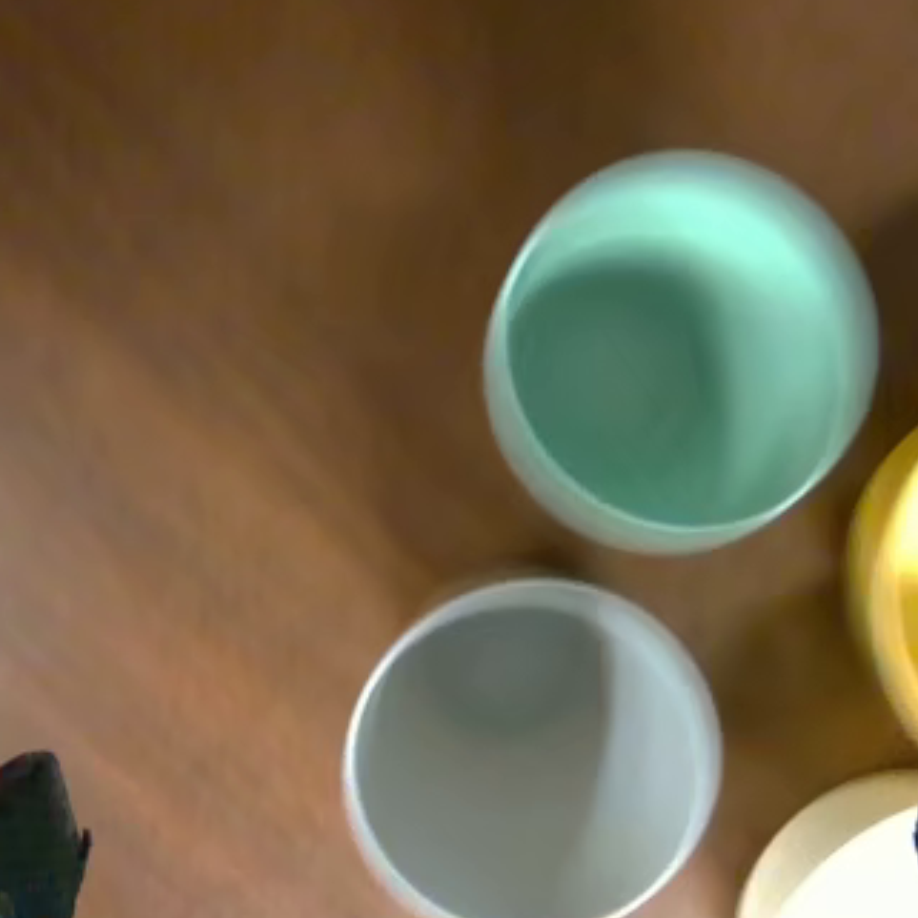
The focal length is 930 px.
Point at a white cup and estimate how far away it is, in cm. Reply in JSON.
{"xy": [536, 739], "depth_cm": 28.0}
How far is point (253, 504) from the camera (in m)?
0.272
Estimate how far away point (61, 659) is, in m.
0.270
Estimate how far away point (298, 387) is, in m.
0.272
